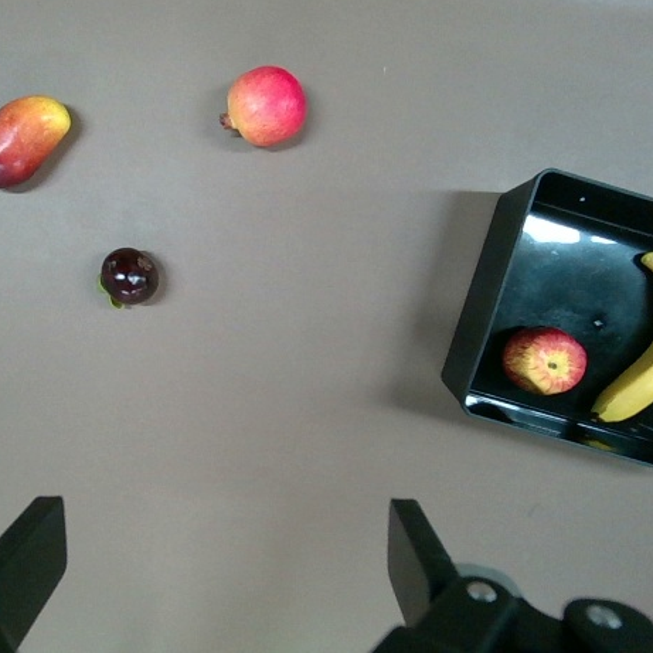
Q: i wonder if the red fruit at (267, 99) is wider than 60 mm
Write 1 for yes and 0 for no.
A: 1
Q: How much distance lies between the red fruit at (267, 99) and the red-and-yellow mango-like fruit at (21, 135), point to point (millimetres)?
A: 251
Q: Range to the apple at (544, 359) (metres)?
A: 0.551
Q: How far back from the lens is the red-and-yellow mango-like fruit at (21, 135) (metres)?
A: 0.553
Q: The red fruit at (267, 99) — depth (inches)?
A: 20.6
